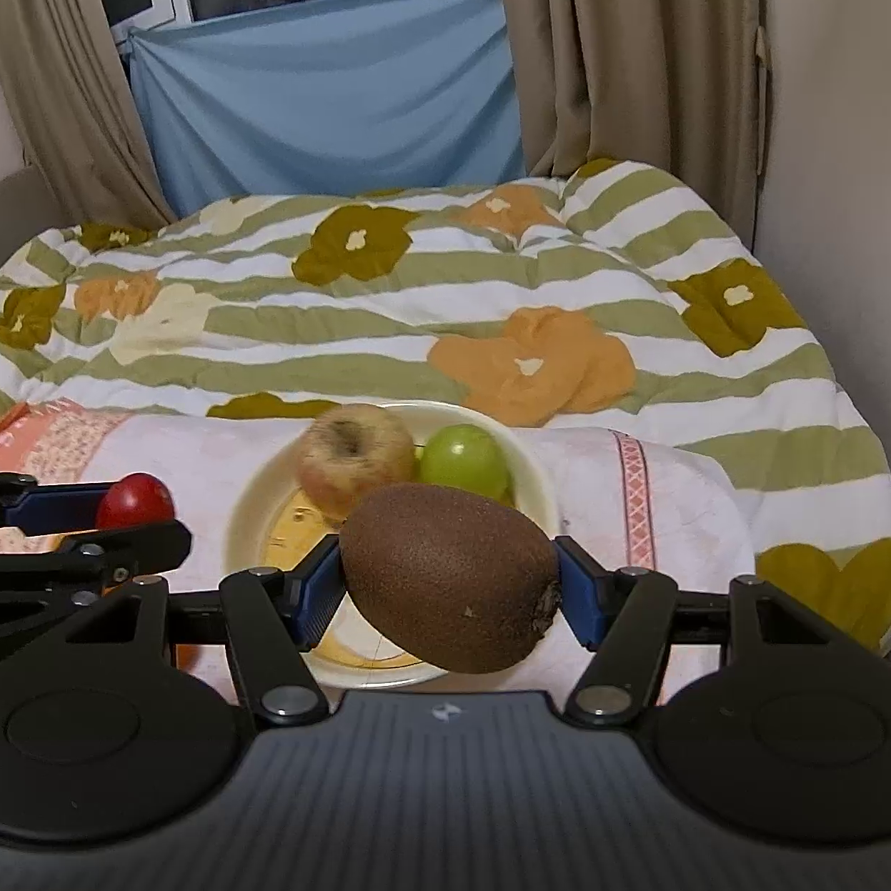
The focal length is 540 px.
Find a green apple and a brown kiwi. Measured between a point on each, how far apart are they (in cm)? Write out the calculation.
Green apple: pixel (462, 455), depth ~ 30.0 cm
Brown kiwi: pixel (454, 574), depth ~ 11.3 cm
Offset across the image ~ 1.6 cm
Depth offset = 30.0 - 11.3 = 18.7 cm
Distance = sqrt(offset across the image**2 + depth offset**2) = sqrt(1.6**2 + 18.7**2) = 18.8 cm
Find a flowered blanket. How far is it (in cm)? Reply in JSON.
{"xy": [593, 297], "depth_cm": 76.4}
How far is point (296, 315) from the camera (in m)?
0.860
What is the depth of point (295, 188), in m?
1.463
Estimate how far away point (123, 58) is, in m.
1.155
